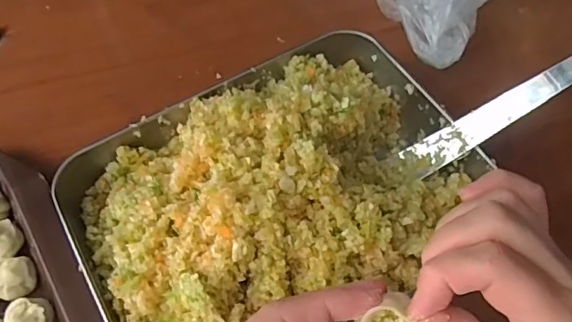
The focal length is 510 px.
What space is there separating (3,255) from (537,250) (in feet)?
1.05

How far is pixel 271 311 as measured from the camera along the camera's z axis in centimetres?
21.0

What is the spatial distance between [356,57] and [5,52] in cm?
31.9

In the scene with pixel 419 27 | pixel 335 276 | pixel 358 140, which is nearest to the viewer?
pixel 335 276

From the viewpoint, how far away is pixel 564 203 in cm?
36.5

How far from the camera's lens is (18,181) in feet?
1.16

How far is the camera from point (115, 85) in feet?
1.50

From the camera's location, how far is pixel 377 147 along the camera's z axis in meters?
0.39

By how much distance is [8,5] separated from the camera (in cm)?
50.2

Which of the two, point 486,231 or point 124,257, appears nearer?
point 486,231

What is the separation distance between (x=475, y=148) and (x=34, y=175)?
0.989ft

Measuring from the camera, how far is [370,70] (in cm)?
40.8

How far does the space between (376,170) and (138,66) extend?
0.24 meters

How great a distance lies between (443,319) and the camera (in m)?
0.21

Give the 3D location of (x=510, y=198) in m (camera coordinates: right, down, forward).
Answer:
(0.099, 0.017, 0.228)

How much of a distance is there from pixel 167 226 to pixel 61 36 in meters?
0.28

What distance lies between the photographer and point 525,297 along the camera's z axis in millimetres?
198

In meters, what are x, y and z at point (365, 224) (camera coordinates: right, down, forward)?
(0.046, 0.038, 0.295)

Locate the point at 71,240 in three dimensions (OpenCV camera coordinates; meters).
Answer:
(-0.133, 0.050, 0.310)

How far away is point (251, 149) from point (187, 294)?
0.311 feet

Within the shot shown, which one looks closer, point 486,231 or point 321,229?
point 486,231

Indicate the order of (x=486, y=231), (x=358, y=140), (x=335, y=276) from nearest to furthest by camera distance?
(x=486, y=231)
(x=335, y=276)
(x=358, y=140)
